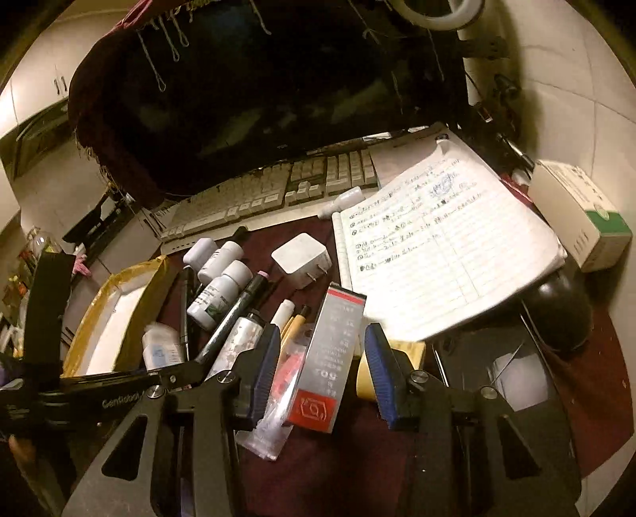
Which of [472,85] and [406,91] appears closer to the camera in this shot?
[472,85]

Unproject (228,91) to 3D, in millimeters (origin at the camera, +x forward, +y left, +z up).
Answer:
(313, 154, 300)

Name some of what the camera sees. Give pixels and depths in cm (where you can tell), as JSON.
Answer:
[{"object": "white-green box", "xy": [580, 210]}, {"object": "yellow-rimmed tray", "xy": [132, 286], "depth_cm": 35.1}, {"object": "open notebook", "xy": [436, 245], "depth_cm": 18.1}, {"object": "black mouse", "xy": [560, 310]}]

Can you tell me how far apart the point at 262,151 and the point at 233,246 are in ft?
0.77

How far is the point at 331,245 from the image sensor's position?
0.861 feet

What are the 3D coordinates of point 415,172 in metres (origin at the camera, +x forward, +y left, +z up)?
(0.241, -0.106, 0.106)

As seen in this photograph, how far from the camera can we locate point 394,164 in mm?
298

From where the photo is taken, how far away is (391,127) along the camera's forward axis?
36.5cm

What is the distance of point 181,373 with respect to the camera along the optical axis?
14.9 centimetres

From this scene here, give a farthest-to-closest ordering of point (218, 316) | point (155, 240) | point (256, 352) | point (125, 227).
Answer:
point (155, 240) → point (125, 227) → point (218, 316) → point (256, 352)

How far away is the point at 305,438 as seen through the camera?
0.13 meters

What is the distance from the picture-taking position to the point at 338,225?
0.893 feet

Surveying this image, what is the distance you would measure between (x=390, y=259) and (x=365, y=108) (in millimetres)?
297

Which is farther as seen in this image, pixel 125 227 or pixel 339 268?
pixel 125 227

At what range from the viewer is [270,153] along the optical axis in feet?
1.37

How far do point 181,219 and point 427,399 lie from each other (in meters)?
0.50

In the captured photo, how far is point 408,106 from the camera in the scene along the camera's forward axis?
0.33 meters

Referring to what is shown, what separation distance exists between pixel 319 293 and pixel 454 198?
0.15 metres
